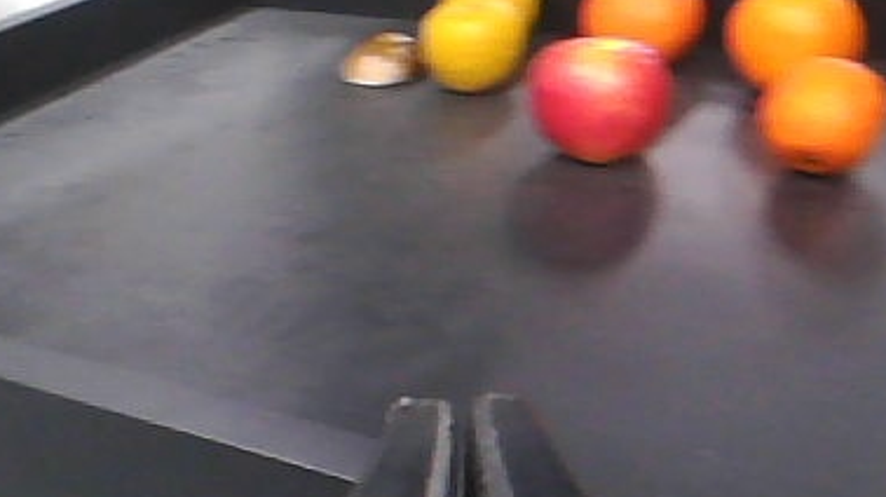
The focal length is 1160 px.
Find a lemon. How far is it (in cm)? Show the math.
Position in the image: (474, 38)
Opposite edges: (421, 48), (526, 41)
Apparent span = sqrt((526 - 421)**2 + (48 - 41)**2) = 105 px
Real span ~ 8.7 cm
Depth = focal length * real span / apparent span = 1160 * 8.7 / 105 = 96.1 cm
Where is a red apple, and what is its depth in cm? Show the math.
Position in the image: (601, 90)
Opposite edges: (530, 100), (671, 100)
Apparent span = 671 - 530 = 141 px
Real span ~ 9.6 cm
Depth = focal length * real span / apparent span = 1160 * 9.6 / 141 = 79.0 cm
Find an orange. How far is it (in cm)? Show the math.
Position in the image: (823, 116)
Opposite edges: (779, 161), (871, 69)
Apparent span = sqrt((871 - 779)**2 + (161 - 69)**2) = 130 px
Real span ~ 8.0 cm
Depth = focal length * real span / apparent span = 1160 * 8.0 / 130 = 71.4 cm
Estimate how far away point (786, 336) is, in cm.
60.6
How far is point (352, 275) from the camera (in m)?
0.69
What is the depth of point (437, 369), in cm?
59.9
